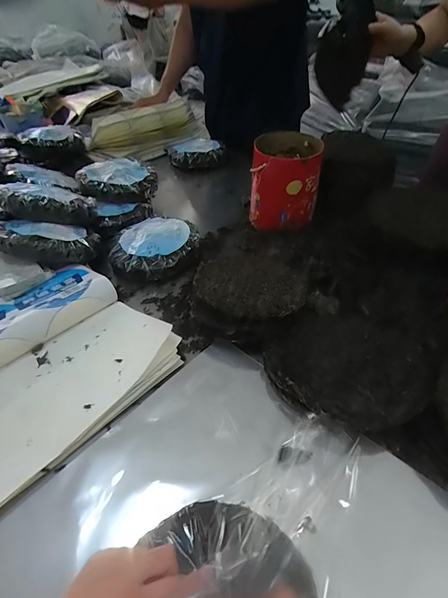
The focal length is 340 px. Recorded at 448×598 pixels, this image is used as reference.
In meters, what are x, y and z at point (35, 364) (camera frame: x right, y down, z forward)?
(-0.298, 0.103, 0.545)

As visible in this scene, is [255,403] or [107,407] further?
[255,403]

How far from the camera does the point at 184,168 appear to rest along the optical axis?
110.4 cm

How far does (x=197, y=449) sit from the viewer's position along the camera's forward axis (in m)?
0.488

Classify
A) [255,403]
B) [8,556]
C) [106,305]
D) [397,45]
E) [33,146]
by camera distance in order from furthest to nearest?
[33,146] → [397,45] → [106,305] → [255,403] → [8,556]

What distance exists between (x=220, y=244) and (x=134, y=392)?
424 millimetres

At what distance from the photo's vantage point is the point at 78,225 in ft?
2.420

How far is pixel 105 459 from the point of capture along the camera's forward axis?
0.455 m

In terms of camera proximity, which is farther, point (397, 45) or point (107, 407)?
point (397, 45)

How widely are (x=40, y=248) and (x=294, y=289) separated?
468mm

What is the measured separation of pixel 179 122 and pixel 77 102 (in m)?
0.389

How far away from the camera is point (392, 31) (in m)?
0.718

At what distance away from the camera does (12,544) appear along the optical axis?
15.48 inches

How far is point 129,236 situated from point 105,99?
86.9cm

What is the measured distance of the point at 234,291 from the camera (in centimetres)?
58.2

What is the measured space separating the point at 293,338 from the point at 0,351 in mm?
454

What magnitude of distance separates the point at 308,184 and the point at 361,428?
1.719ft

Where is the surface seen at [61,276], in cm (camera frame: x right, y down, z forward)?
(-31.4, -4.3, 66.5)

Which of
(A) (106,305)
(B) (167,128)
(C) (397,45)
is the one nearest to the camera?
(A) (106,305)

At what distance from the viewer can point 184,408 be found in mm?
512

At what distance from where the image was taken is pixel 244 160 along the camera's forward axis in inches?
41.47

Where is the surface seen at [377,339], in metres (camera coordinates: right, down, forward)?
(0.236, 0.062, 0.530)

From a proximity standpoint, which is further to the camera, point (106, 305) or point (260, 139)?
point (260, 139)
